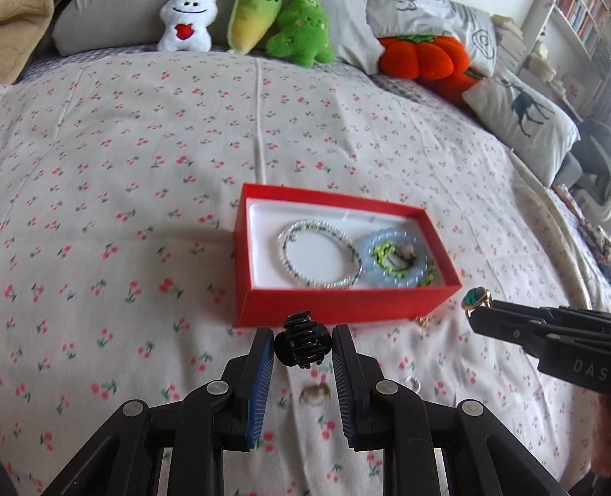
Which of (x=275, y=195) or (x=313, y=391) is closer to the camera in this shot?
(x=313, y=391)

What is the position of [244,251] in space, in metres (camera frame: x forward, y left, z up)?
(0.180, 0.040, 0.003)

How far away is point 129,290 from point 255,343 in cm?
13.5

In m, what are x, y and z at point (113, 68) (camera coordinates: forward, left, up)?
(0.285, 0.300, 0.295)

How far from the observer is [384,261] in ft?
0.747

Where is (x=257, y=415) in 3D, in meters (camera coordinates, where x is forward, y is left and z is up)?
(0.071, 0.014, -0.046)

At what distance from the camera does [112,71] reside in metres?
0.284

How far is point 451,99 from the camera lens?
0.704 meters

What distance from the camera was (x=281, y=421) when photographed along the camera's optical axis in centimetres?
16.4

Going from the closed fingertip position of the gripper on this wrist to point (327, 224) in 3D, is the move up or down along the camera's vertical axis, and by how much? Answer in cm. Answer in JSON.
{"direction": "up", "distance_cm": 6.2}

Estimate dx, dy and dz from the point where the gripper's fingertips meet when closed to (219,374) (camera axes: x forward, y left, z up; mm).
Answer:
(39, 57, -44)

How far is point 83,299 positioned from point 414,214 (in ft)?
1.003

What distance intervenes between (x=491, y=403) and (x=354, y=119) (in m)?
0.427

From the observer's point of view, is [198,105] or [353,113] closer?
[198,105]

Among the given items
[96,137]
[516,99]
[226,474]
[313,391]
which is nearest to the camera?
[226,474]

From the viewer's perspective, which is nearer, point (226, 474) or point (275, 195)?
point (226, 474)

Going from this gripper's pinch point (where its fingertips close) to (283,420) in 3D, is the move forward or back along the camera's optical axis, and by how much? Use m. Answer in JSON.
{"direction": "forward", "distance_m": 0.034}

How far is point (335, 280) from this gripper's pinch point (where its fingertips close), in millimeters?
79

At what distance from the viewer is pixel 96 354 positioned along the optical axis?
14.4 centimetres

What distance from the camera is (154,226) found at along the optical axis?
216 mm

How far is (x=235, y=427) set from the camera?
6.4 centimetres

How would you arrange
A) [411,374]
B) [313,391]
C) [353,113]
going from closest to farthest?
[313,391]
[411,374]
[353,113]

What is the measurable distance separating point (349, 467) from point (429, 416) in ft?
0.433

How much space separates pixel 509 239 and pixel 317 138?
35.8 cm

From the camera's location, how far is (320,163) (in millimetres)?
323

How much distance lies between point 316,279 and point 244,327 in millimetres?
62

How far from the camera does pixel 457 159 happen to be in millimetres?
468
